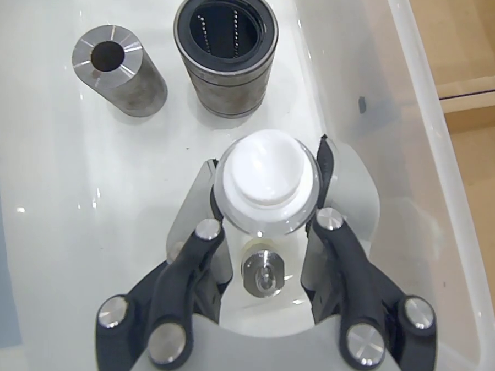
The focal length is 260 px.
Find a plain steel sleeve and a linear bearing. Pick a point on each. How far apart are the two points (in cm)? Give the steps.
Plain steel sleeve: pixel (120, 72), depth ≈ 14.2 cm
Linear bearing: pixel (226, 46), depth ≈ 16.8 cm
Offset in the image plane ≈ 5.8 cm
Depth offset = 16.8 - 14.2 = 2.6 cm
Distance = √(offset in the image plane² + depth offset²) = √(5.8² + 2.6²) = 6.4 cm
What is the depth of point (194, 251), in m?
0.081
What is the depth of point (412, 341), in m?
0.062
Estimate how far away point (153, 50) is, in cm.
19.7
